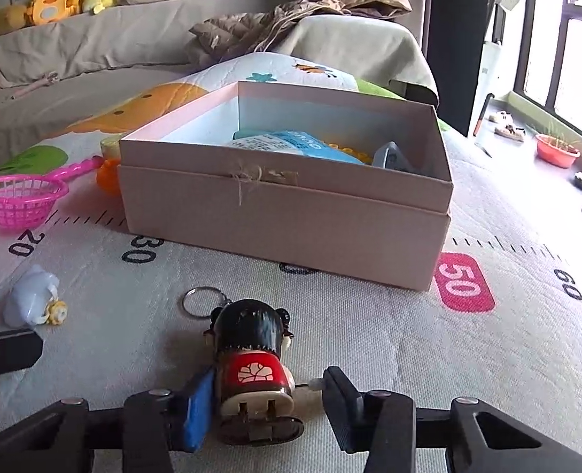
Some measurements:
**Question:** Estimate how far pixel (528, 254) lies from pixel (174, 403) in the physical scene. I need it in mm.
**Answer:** Looks like 276 mm.

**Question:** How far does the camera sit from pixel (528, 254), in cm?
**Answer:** Close to 26.7 cm.

